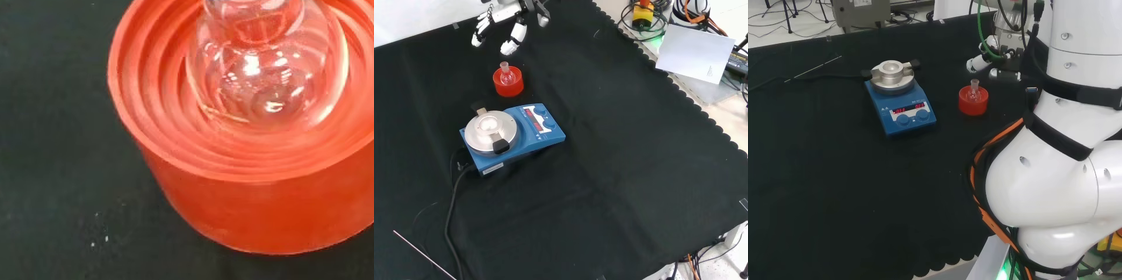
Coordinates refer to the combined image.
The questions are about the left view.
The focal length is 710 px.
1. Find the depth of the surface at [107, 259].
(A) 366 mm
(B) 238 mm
B
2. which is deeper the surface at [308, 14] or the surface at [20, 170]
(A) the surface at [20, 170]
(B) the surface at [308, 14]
A
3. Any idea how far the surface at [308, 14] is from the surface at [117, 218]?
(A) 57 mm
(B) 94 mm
B
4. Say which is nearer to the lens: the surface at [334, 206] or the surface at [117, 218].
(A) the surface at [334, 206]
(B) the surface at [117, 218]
A
